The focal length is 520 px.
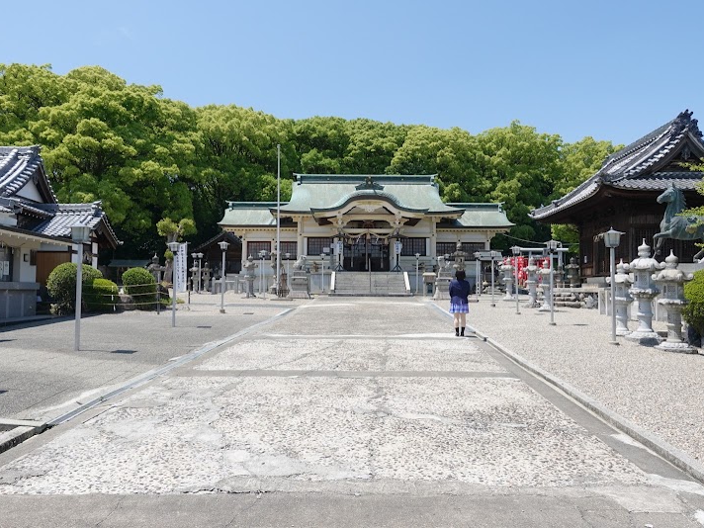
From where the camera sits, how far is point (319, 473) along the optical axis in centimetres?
390

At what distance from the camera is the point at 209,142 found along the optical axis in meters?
45.4

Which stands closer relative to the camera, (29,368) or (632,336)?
(29,368)

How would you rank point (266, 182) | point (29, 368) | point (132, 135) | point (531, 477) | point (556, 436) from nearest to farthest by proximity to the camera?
1. point (531, 477)
2. point (556, 436)
3. point (29, 368)
4. point (132, 135)
5. point (266, 182)

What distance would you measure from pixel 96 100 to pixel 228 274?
16.1 m

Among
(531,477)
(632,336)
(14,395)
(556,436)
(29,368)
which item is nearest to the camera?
(531,477)

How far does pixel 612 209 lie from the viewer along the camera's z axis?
79.1ft

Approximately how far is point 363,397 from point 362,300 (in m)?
23.1

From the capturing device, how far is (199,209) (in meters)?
45.7

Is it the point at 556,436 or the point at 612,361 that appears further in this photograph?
the point at 612,361

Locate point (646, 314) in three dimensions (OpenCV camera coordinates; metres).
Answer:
(6.39, 1.11, 11.31)

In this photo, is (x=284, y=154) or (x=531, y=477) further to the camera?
(x=284, y=154)

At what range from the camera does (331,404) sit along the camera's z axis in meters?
5.89

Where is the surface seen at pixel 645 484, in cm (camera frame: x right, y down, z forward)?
(211, 159, 374)

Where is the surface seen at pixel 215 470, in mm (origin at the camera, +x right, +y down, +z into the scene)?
(-1034, 1556, 3943)

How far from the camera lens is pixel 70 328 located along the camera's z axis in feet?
45.3

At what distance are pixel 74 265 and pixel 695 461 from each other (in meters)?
20.0

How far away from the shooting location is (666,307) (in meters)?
10.4

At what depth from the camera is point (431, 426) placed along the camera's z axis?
507 centimetres

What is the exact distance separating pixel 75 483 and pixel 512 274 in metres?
28.6

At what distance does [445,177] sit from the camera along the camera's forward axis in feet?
161

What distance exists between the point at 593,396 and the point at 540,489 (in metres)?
3.08

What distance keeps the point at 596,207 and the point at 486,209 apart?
1778cm
